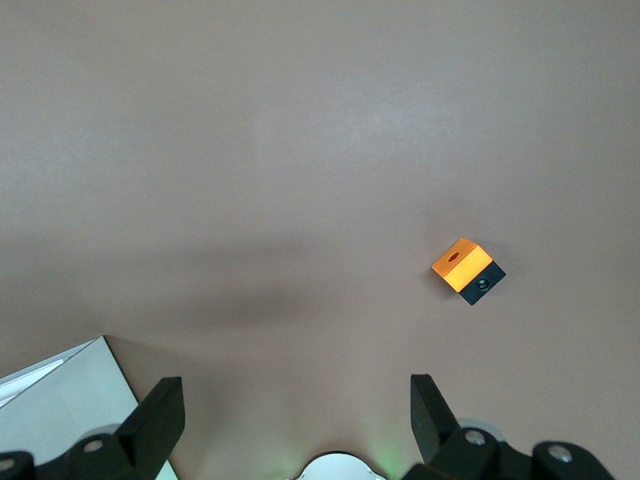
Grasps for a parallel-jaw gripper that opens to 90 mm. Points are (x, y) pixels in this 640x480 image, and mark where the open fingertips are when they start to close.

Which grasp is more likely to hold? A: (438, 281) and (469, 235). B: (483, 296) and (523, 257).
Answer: A

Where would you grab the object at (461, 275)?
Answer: [[450, 293], [482, 245]]

